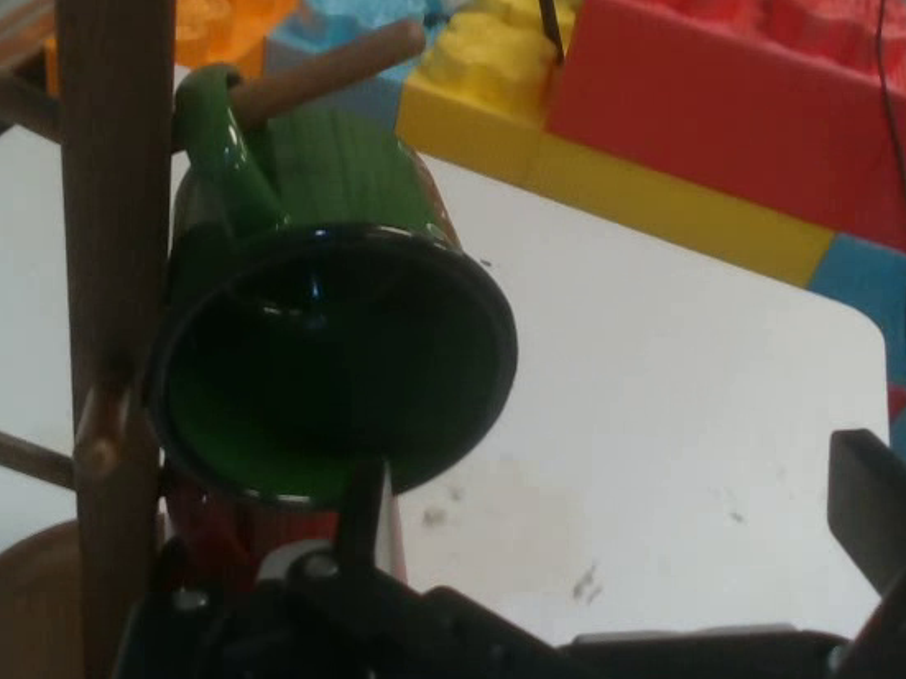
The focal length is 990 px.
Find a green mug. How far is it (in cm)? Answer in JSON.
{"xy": [332, 336], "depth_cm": 31.0}
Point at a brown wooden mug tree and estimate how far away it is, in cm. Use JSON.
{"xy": [33, 627], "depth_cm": 39.9}
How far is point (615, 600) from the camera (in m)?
0.486
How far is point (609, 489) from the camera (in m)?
0.537
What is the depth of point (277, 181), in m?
0.248
